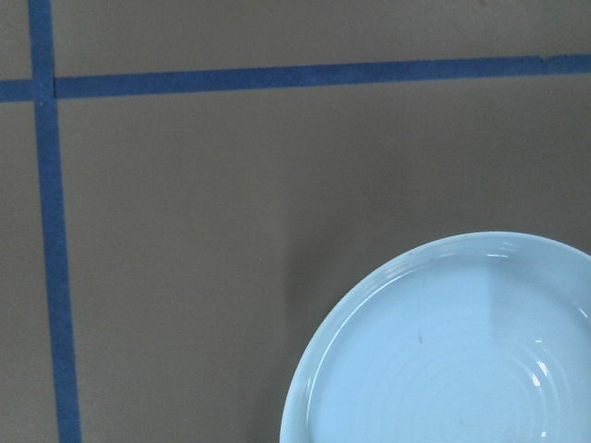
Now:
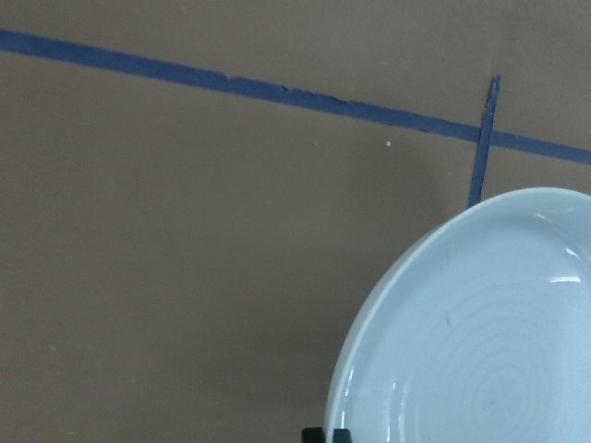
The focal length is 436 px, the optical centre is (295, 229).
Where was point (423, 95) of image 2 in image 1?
out of view
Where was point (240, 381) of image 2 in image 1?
out of view
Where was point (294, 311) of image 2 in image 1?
out of view
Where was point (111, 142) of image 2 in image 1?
[469, 138]
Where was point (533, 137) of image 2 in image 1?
out of view
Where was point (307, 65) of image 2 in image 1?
out of view
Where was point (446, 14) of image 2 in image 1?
out of view
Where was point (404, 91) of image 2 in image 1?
out of view
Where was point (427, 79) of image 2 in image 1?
out of view
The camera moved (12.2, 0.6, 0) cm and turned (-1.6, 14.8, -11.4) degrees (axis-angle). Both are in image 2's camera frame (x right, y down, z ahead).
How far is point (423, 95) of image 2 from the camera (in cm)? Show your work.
Same point in image 1: out of view, so can't triangulate
Depth by eye ≈ 25.7 cm
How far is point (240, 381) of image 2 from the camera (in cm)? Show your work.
Same point in image 1: out of view, so can't triangulate
Depth by eye ≈ 23.5 cm
